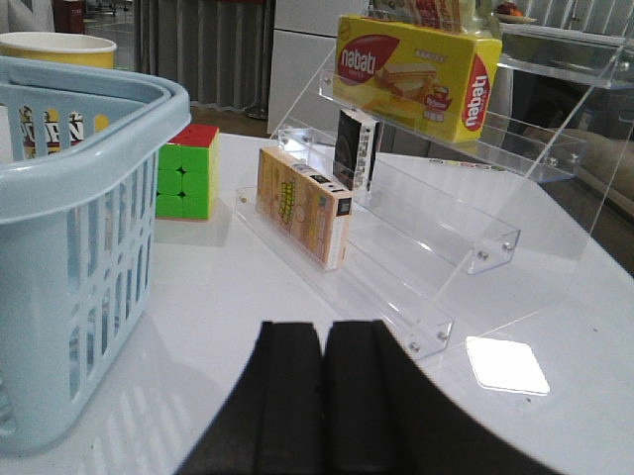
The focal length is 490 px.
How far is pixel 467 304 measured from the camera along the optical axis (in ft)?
1.58

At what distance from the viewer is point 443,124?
0.45 metres

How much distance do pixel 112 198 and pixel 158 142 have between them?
41 mm

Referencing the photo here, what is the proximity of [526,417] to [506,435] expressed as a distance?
28 millimetres

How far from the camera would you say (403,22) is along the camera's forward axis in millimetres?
532

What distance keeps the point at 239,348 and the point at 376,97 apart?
0.980 ft

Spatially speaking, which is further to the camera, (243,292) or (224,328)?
(243,292)

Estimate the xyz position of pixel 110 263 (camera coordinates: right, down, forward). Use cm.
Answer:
(-12.4, 2.3, 29.8)

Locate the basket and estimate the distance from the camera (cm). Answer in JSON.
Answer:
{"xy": [69, 168], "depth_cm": 20.0}

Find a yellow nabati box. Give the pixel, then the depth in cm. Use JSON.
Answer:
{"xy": [416, 69], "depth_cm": 46.8}

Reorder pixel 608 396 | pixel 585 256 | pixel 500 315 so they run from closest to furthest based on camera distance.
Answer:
pixel 608 396
pixel 500 315
pixel 585 256

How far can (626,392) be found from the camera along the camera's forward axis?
38.9 cm

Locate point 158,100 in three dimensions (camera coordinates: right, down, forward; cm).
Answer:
(-10.1, -8.2, 32.0)

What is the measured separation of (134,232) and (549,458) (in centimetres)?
31.4

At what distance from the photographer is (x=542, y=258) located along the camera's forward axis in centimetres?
58.8

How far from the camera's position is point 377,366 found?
0.310 feet

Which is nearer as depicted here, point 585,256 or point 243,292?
point 243,292

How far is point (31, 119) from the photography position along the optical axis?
37.5cm

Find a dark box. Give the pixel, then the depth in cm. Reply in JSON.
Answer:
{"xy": [357, 148], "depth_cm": 48.5}

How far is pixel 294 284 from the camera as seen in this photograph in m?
0.48

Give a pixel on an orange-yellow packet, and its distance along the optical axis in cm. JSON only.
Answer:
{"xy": [299, 203], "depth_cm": 51.3}
